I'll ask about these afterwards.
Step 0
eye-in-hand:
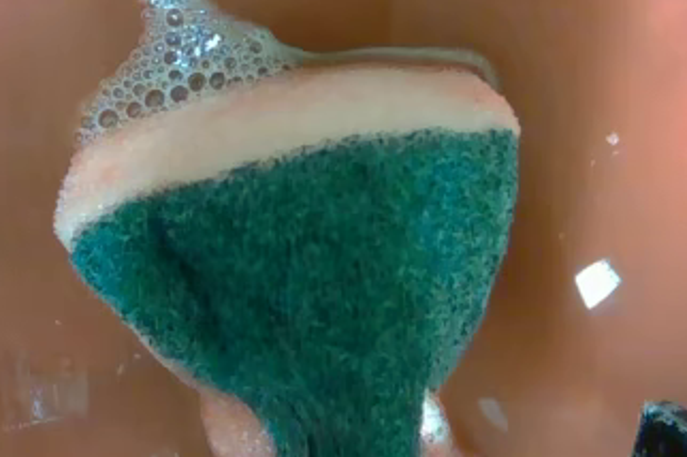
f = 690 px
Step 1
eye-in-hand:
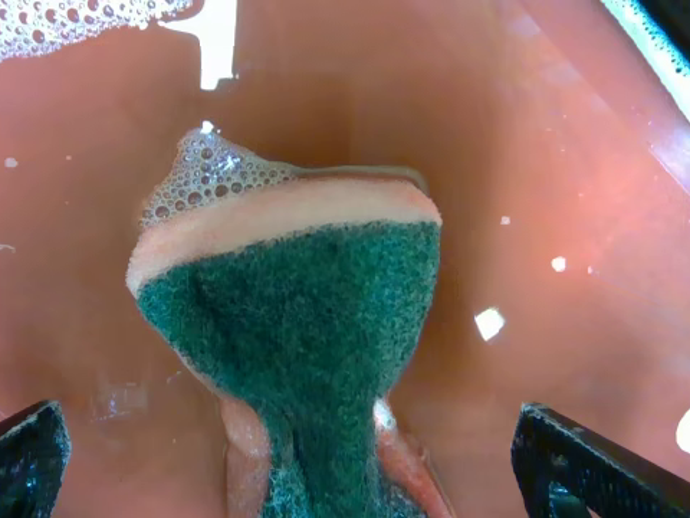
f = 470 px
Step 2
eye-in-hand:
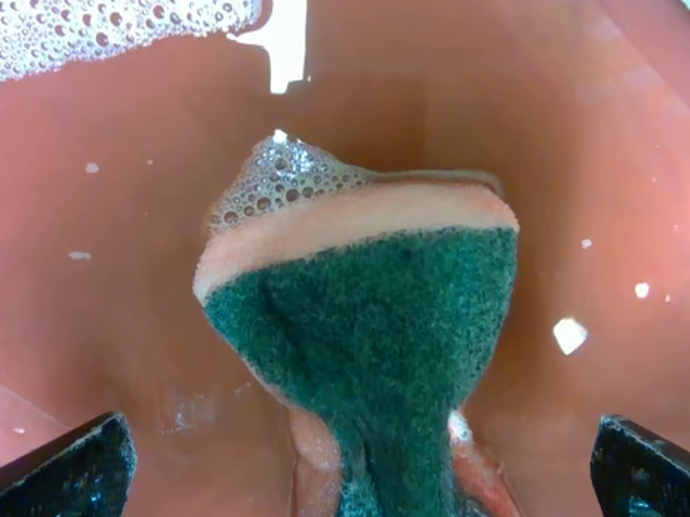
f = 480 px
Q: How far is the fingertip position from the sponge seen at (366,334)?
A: 1.2 in.
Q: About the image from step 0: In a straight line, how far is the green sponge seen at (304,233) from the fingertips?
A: 1.4 in.
